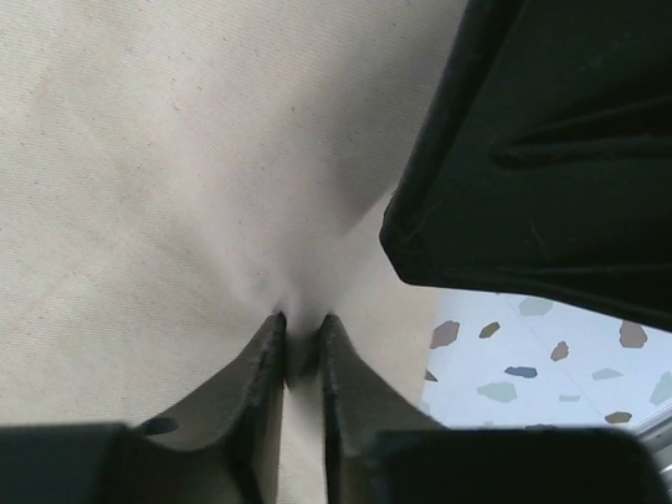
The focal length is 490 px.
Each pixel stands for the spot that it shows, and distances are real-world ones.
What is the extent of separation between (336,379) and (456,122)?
0.177ft

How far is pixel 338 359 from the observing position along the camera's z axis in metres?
0.105

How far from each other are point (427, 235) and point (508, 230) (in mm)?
15

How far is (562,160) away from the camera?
0.189 ft

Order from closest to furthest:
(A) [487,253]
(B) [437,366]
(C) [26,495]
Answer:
(C) [26,495] < (A) [487,253] < (B) [437,366]

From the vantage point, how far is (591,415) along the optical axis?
0.247 meters

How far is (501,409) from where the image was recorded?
0.242m

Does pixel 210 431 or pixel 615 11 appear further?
pixel 210 431

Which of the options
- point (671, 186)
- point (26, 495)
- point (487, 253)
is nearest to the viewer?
point (26, 495)

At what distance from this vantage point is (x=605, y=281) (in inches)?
2.49

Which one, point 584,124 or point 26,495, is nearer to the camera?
point 26,495

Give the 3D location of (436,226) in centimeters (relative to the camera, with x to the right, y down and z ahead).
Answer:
(1.6, -0.4, 7.9)

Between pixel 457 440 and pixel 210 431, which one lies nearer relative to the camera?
pixel 457 440

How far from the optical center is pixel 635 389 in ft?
0.792

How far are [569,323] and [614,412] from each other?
0.215 feet

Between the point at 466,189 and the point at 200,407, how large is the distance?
55 mm

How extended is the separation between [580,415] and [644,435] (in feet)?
0.137

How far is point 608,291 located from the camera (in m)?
0.063

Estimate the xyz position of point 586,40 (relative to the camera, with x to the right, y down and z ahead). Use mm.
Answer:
(25, -21, 48)

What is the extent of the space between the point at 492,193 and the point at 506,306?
0.161m

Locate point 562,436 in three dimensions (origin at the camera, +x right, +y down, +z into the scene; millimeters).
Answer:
(16, 13, 35)

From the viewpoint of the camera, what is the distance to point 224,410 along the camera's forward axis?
79 millimetres

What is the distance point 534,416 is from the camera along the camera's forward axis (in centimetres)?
24.5
